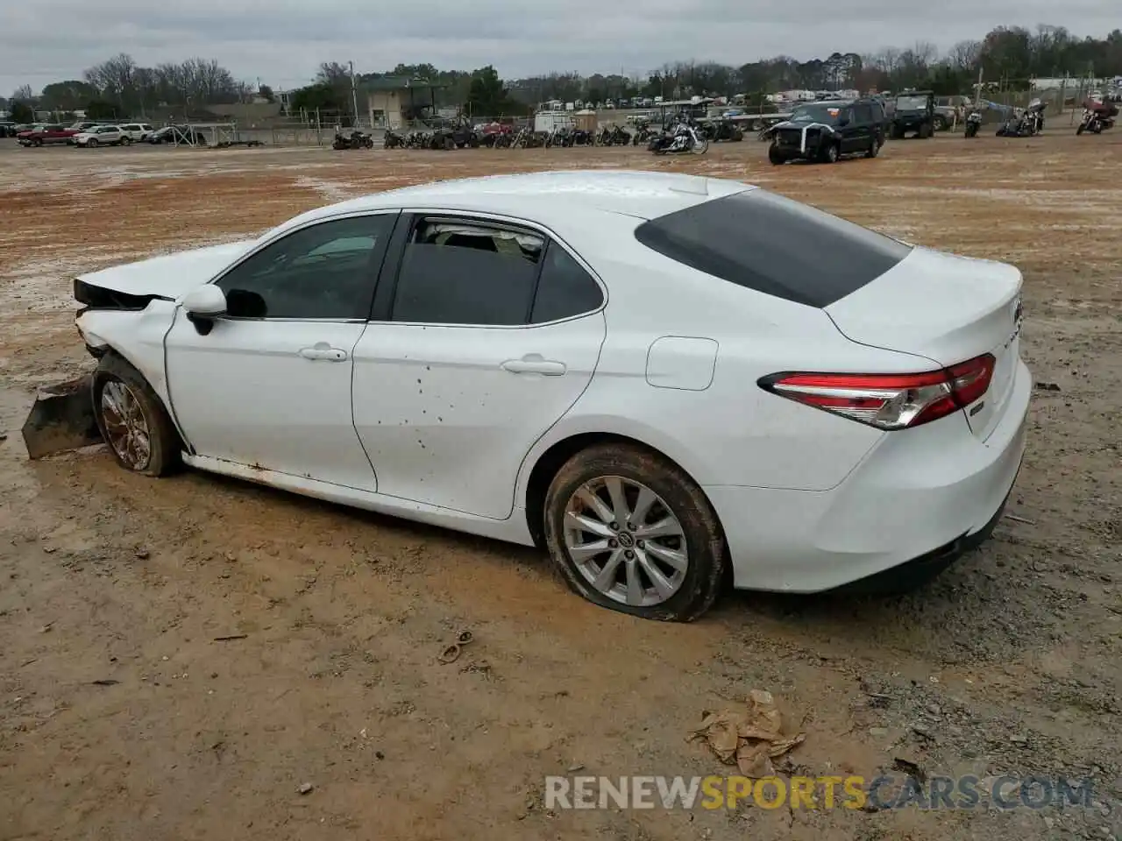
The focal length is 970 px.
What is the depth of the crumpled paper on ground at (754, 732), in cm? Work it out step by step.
Edges: (707, 712), (773, 773)
True size ≈ 28.0 cm
Apparent size = √((773 - 707)² + (773 - 712)²) = 90 px
Depth = focal length × true size / apparent size = 970 × 28.0 / 90 = 301.8 cm
